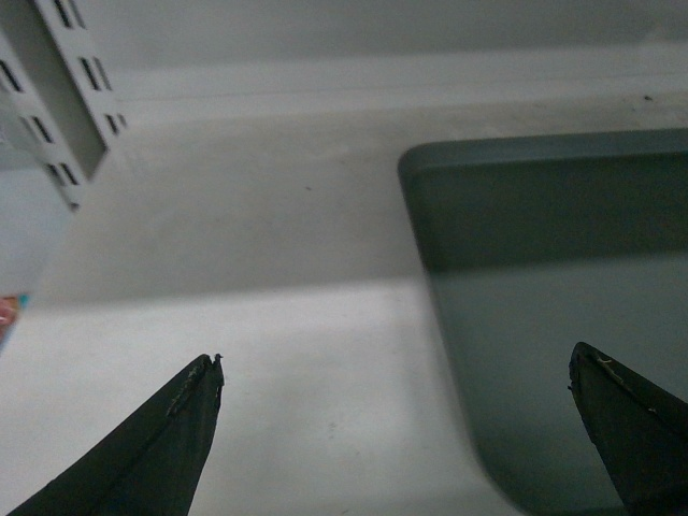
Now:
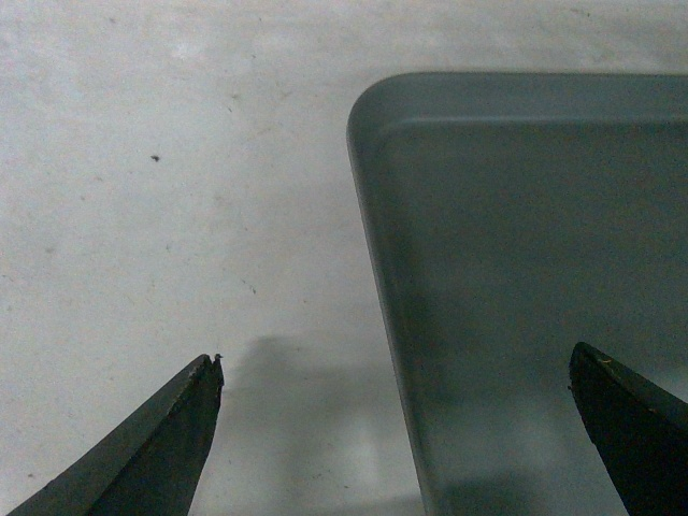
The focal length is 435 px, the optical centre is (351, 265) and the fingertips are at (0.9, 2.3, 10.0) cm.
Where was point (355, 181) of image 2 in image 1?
[403, 196]
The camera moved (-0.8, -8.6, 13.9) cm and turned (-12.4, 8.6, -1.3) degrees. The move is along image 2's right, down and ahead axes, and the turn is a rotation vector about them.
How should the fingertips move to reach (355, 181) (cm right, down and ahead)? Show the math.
Match in image 1: (403, 196)
Lens distortion: small
Corrected for the turn = (403, 196) rotated by (12.4, -8.6, 1.3) degrees = (341, 96)
Shift in y = 96 - 181 = -85 px
Pixels from centre = 96 - 265 = -169 px
Depth = (focal length × move down - pixels from centre × move ahead) / shift = (435 × (-8.6) - (-169) × 13.9) / (-85) = (-3741 - (-2349.1)) / (-85) = -1391.9 / (-85) = 16.4 cm
Right of the camera = (x - centre x) × depth / focal length = (355 - 351) × 16.4 / 435 = 0.2 cm
Down from the camera = (y - centre y) × depth / focal length = (181 - 265) × 16.4 / 435 = -3.2 cm
From the fingertips = (right, down, depth) - fingertips = (0.2, -3.2, 16.4) - (0.9, 2.3, 10.0) = (-0.7, -5.5, 6.4) cm
Between the fingers? no
